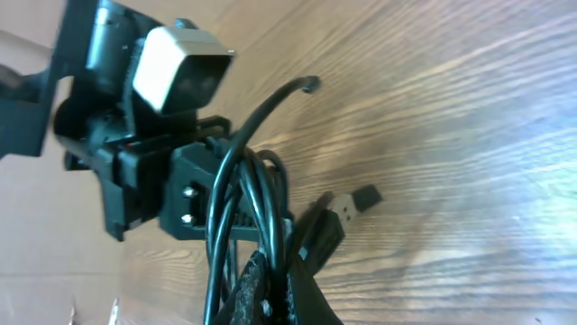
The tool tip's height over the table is 19.2 centimetres.
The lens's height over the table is 25.9 centimetres.
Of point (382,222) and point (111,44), point (111,44) is higher.
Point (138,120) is 21.8 centimetres above the table.
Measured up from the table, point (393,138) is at 0.0 centimetres.
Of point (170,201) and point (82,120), point (82,120) is higher.
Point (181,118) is 19.2 centimetres above the table.
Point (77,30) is 25.7 centimetres above the table.
